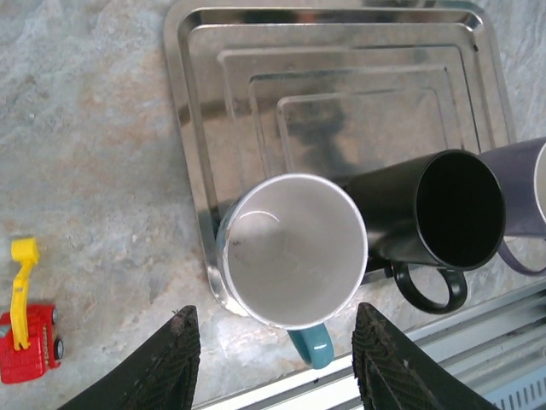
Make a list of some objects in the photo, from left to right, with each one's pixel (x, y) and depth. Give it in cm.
- red toy truck: [43, 353], 20.8 cm
- teal and white mug: [293, 249], 25.8 cm
- silver metal tray: [334, 90], 30.7 cm
- black mug: [445, 210], 27.4 cm
- purple mug: [519, 168], 26.8 cm

